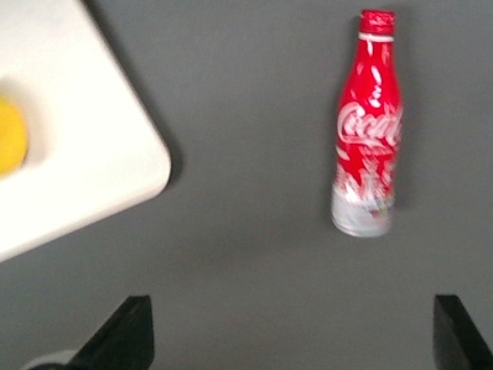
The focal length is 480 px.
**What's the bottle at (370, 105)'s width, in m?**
My estimate is 0.052 m.

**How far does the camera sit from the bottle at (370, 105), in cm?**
37.3 cm, roughly.

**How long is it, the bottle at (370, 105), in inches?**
Somewhere around 7.4 in.

